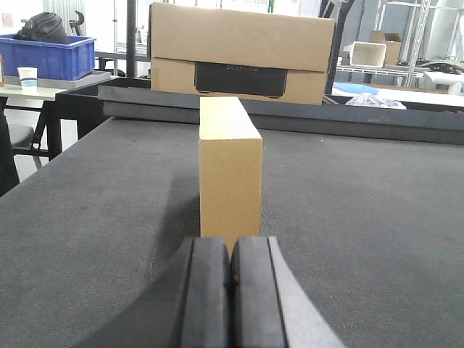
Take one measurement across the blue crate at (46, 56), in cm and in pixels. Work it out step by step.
Actual size ≈ 14.8 cm
Opposite edges: (46, 78), (47, 43)
Size in the image = sqrt((47 - 46)^2 + (78 - 43)^2) = 35 px
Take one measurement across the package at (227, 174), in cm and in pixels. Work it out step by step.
Actual size ≈ 5.5 cm
Opposite edges: (199, 174), (261, 174)
Size in the image = 261 - 199 = 62 px
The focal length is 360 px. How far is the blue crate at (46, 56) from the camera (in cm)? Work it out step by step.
Depth = focal length * actual size / size in the image = 360 * 14.8 / 35 = 152.2 cm
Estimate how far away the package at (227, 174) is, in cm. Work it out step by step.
Depth = focal length * actual size / size in the image = 360 * 5.5 / 62 = 31.9 cm
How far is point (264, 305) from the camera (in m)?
0.08
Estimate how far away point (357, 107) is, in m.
0.96
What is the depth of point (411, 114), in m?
0.97
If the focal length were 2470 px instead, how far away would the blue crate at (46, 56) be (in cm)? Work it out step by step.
Depth = focal length * actual size / size in the image = 2470 * 14.8 / 35 = 1044.5 cm
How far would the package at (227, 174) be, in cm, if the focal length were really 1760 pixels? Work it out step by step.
Depth = focal length * actual size / size in the image = 1760 * 5.5 / 62 = 156.1 cm
